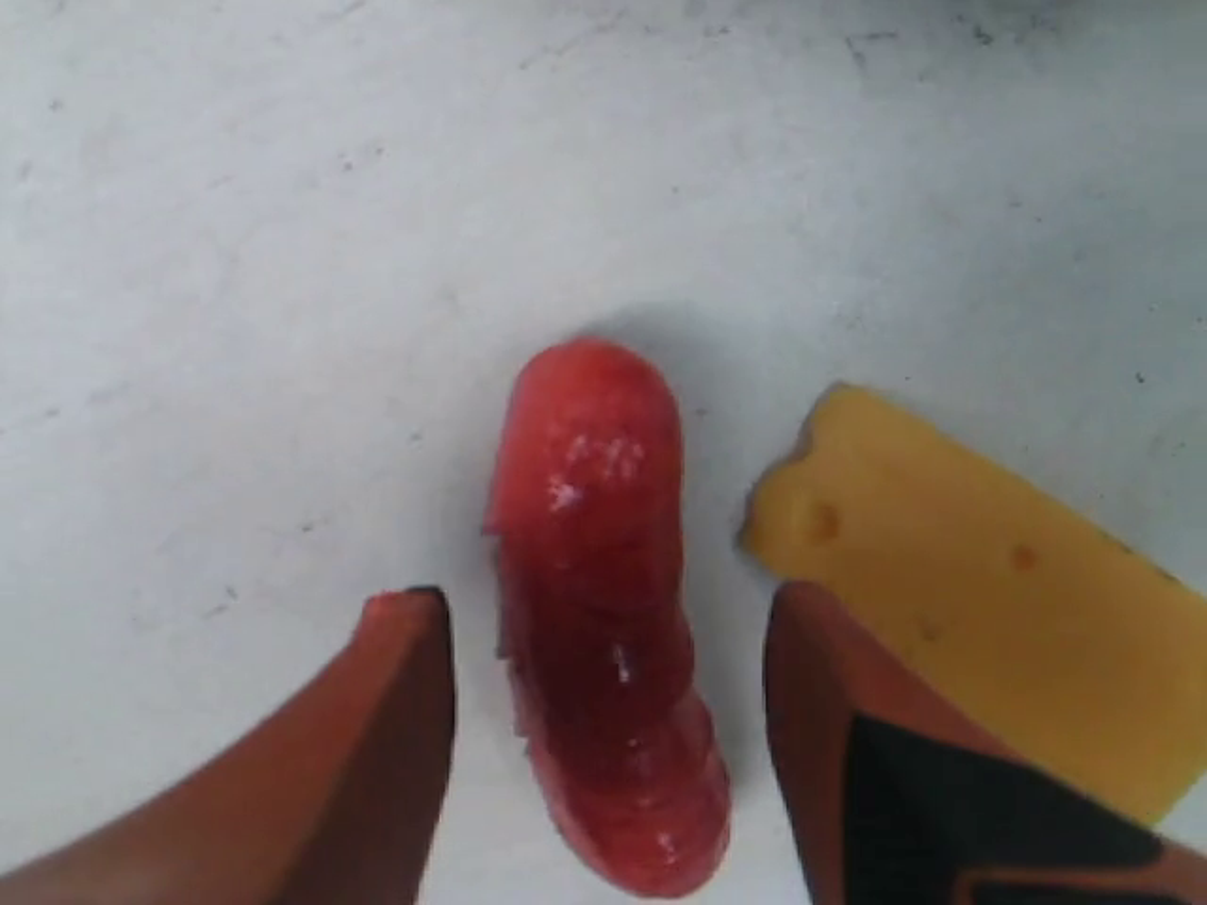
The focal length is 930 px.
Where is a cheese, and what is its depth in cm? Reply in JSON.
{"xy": [991, 594], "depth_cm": 13.2}
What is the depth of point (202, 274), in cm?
12.6
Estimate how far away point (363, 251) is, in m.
0.129
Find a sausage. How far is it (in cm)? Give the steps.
Position in the image: (595, 568)
Edge pixels: (499, 634), (682, 610)
Size in the image = sqrt((682 - 499)**2 + (634 - 610)**2) = 185 px
Actual size ~ 2.7 cm
Distance from the camera = focal length * actual size / size in the image = 930 * 2.7 / 185 = 13.6 cm
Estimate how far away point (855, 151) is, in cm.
13.8
